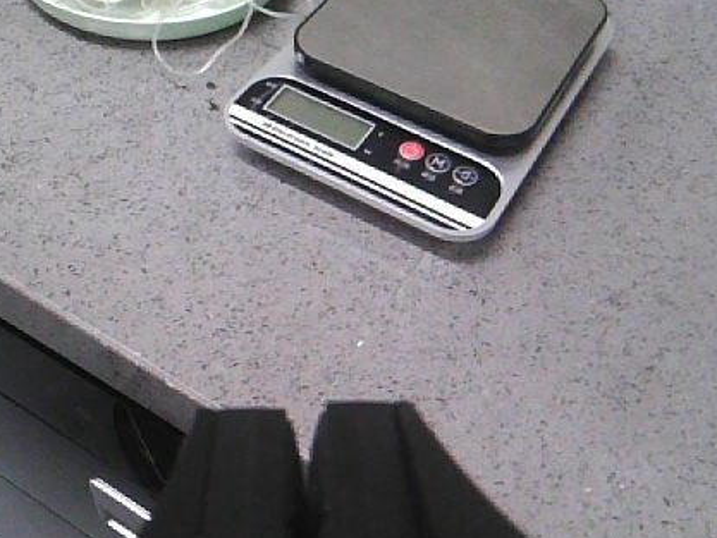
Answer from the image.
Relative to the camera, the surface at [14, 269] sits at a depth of 0.37 m.
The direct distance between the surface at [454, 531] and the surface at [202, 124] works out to 0.39 m.
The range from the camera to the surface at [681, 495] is 0.35 m.
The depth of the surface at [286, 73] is 0.44 m.
